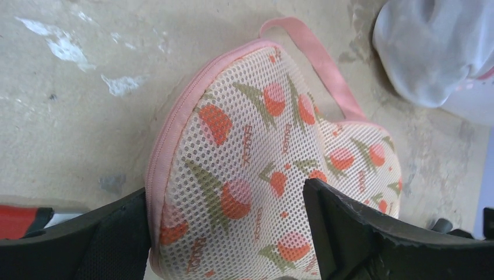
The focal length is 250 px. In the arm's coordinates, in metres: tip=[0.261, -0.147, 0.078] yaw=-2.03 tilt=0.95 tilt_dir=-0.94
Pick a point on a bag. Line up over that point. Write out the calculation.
Bag: at (247, 140)
Where the gripper would land: (237, 184)
Error right in the picture ≈ 0.007 m
Error up in the picture ≈ 0.027 m
Picture right, in the arm's axes = (cos(yaw), sin(yaw)) = (cos(-2.03), sin(-2.03)) = (-0.443, -0.896)
Picture up, in the arm's axes = (-sin(yaw), cos(yaw)) = (0.896, -0.443)
Move = error right * picture right + error up * picture up = 0.007 * (-0.443, -0.896) + 0.027 * (0.896, -0.443) = (0.021, -0.018) m
Target = tip + move = (0.261, -0.147) + (0.021, -0.018) = (0.282, -0.165) m
Distance to move = sqrt(0.021^2 + (-0.018)^2) = 0.028 m
Already lined up (within 0.02 m)? 0.028 >= 0.02, so no
